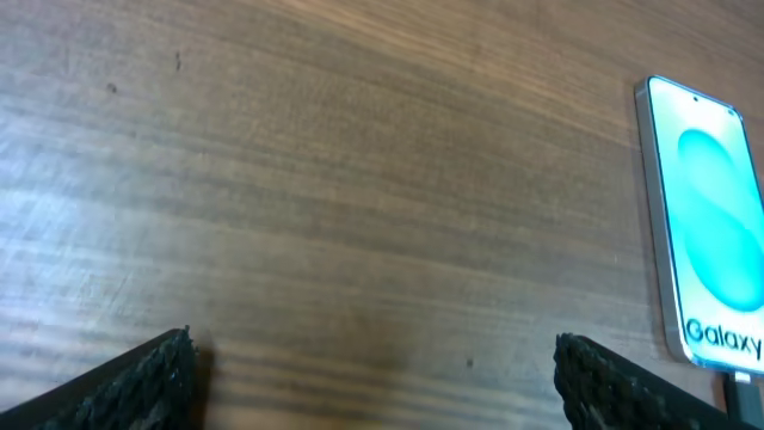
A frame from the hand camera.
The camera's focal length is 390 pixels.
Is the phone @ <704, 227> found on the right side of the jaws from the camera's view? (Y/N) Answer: Y
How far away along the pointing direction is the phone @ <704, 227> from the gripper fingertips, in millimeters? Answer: Around 89 millimeters
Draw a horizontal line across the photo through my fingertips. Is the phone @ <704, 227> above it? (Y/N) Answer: Y
